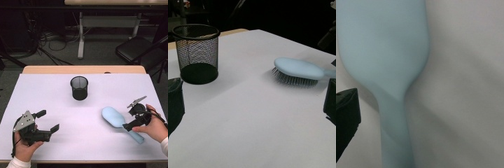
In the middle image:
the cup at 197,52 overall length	0.13 m.
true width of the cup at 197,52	0.08 m.
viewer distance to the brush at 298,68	0.34 m.
